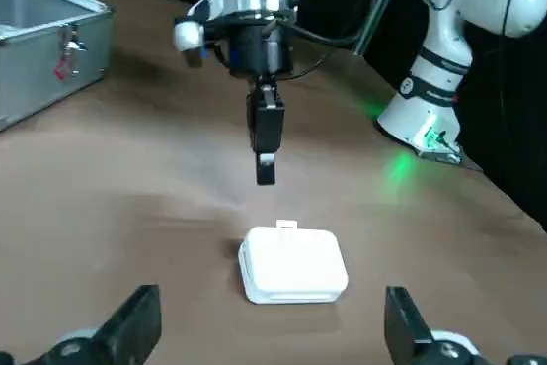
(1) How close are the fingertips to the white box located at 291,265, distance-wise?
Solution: That's about 24.1 cm.
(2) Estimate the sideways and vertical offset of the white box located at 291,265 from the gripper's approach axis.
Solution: You'd move 0.1 cm to the right and 7.9 cm down.
